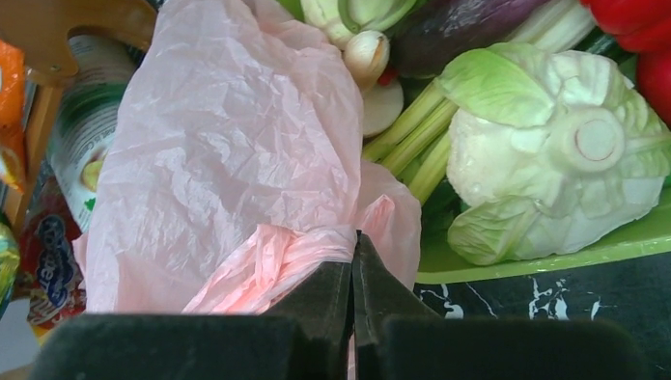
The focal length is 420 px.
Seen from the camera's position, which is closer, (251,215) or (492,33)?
(251,215)

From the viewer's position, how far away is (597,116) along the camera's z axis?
0.615ft

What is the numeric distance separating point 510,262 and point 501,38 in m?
0.132

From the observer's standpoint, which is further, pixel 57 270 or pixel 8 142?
pixel 57 270

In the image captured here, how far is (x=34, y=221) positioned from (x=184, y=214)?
440 millimetres

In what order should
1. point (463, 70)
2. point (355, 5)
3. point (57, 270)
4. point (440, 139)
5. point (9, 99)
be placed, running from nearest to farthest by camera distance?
point (463, 70) < point (355, 5) < point (440, 139) < point (9, 99) < point (57, 270)

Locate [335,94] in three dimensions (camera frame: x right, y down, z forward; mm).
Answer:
(0, -48, 209)

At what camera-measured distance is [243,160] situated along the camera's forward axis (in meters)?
0.201

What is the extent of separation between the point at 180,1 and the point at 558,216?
265 mm

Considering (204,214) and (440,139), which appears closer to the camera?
(204,214)

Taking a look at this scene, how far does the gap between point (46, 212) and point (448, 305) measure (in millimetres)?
477

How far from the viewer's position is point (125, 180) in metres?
0.215

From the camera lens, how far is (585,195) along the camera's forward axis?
20.5cm

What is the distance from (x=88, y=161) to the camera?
16.15 inches

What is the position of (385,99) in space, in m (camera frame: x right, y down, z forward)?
(0.036, -0.064, 0.295)

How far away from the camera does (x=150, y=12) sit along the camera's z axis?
0.477m

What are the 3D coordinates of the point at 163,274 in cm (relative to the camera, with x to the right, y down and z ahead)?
(-7.7, 3.8, 19.2)

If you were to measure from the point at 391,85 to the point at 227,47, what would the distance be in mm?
119

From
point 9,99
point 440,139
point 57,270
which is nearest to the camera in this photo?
point 440,139

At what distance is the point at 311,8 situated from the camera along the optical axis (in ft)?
0.885

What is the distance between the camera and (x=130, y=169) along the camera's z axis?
0.714 feet

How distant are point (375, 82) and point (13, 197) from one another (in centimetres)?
35.9

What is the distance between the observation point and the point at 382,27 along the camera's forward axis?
10.29 inches
